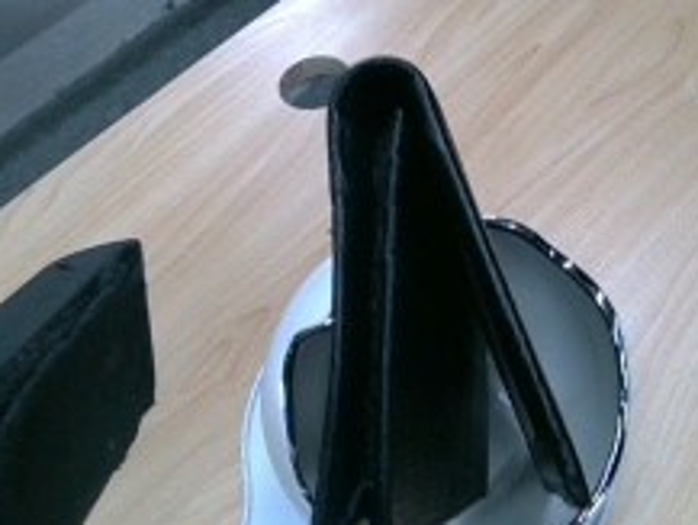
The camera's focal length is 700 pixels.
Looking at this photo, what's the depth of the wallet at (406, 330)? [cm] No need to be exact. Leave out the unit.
14
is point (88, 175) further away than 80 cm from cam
No.
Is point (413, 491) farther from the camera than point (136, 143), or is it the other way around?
point (136, 143)
